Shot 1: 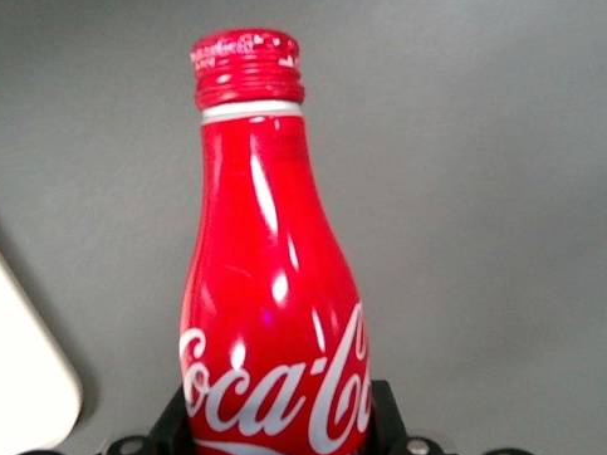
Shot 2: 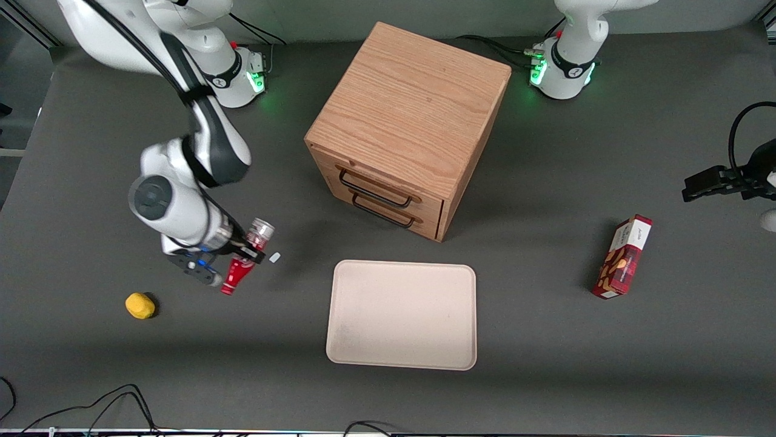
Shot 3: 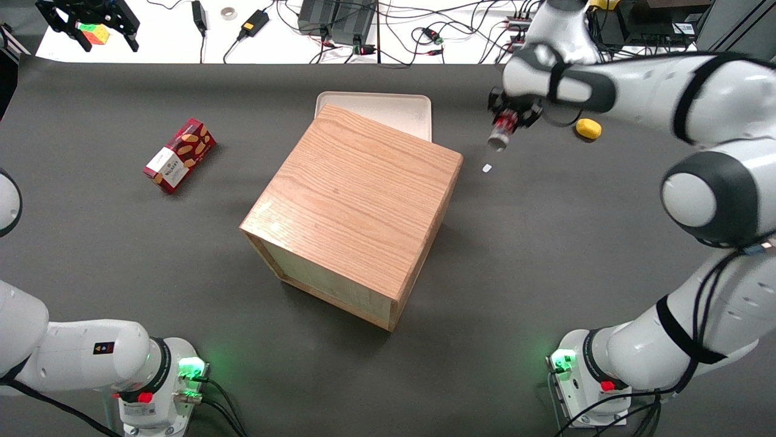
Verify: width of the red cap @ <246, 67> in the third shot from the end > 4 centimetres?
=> no
